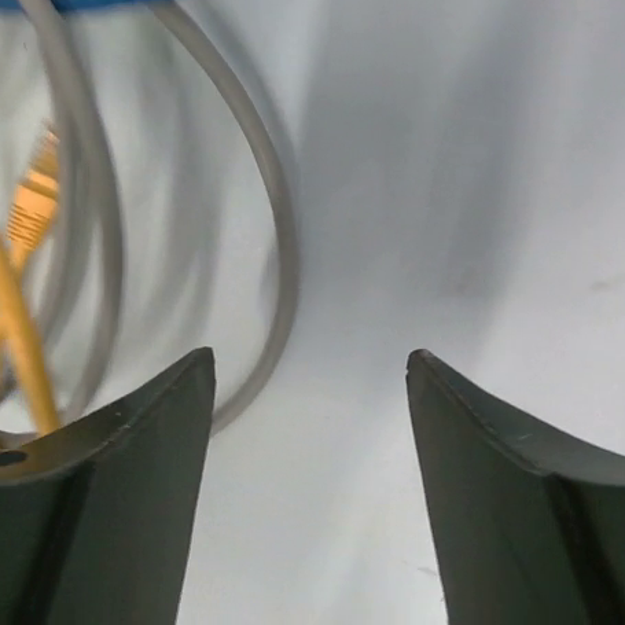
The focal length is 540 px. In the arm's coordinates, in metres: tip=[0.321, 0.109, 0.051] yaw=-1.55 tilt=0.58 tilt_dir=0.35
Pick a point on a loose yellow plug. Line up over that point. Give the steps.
Loose yellow plug: pixel (36, 197)
Going straight down, the gripper lands at: (331, 315)
Error right in the image ≈ -0.102 m
Error up in the image ≈ 0.038 m
Image right, in the arm's axes = (cos(yaw), sin(yaw)) = (cos(-1.55), sin(-1.55)) = (0.021, -1.000)
Image up, in the arm's axes = (-sin(yaw), cos(yaw)) = (1.000, 0.021)
Move = error right · image right + error up · image up = -0.102 · (0.021, -1.000) + 0.038 · (1.000, 0.021) = (0.036, 0.103) m
New position = tip + move = (0.321, 0.109) + (0.036, 0.103) = (0.357, 0.212) m
Distance to move = √(0.036² + 0.103²) = 0.109 m
Lined up before the move (within 0.02 m)? 0.109 ≥ 0.02, so no
